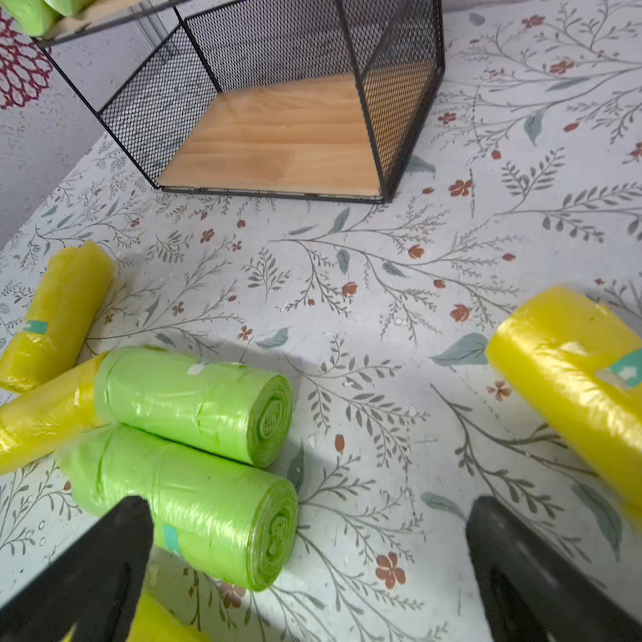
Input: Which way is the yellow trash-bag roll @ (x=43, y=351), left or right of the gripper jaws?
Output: My answer: left.
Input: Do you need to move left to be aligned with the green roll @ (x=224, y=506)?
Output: yes
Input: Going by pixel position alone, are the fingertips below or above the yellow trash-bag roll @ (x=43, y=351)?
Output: In the picture, the fingertips are below the yellow trash-bag roll @ (x=43, y=351).
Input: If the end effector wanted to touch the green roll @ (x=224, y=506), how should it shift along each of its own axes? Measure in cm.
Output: It's 4.1 cm left, 6.6 cm down and 5.2 cm forward in the gripper's frame.
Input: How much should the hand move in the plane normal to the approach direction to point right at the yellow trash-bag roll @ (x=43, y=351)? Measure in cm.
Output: You'd move 23.0 cm left and 7.6 cm down.
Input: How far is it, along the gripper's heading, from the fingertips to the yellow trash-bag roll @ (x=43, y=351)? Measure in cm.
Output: That'd be 19.8 cm.
